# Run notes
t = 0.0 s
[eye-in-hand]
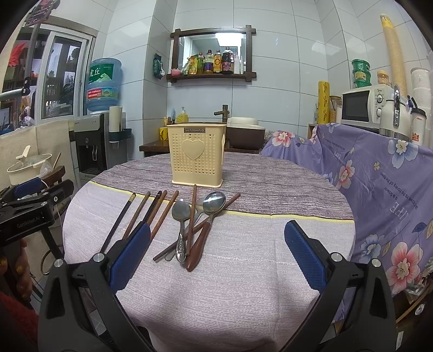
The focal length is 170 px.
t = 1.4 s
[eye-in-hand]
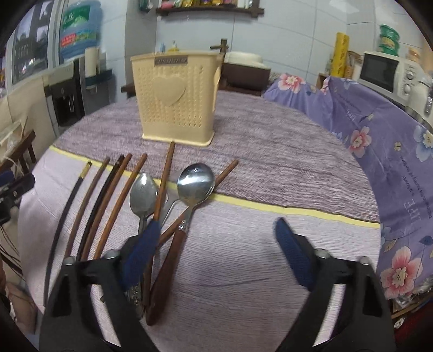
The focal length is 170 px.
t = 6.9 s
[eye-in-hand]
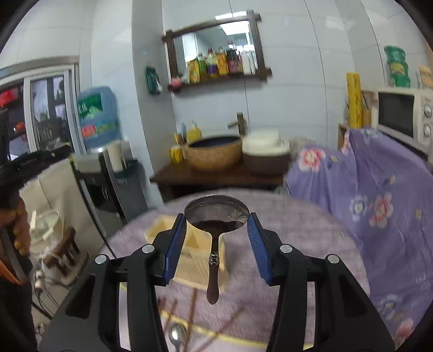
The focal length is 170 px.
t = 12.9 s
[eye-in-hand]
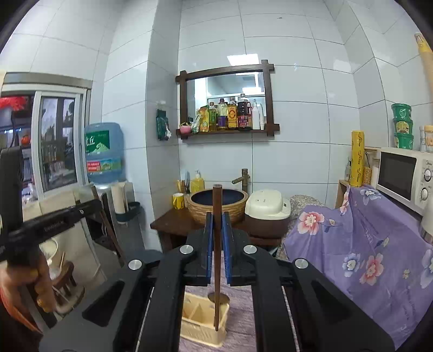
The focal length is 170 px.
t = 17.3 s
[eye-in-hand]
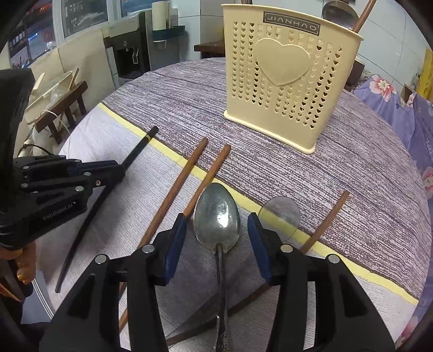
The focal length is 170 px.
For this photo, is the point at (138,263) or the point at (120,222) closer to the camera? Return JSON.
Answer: {"value": "point at (138,263)"}
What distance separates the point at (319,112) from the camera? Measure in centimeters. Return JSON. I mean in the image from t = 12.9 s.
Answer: {"value_cm": 97.6}
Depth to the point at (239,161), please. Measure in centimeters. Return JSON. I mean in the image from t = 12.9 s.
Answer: {"value_cm": 122.2}
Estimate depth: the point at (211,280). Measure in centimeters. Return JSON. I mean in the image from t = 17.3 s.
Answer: {"value_cm": 10.6}
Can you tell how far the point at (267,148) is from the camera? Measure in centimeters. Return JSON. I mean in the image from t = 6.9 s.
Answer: {"value_cm": 71.5}
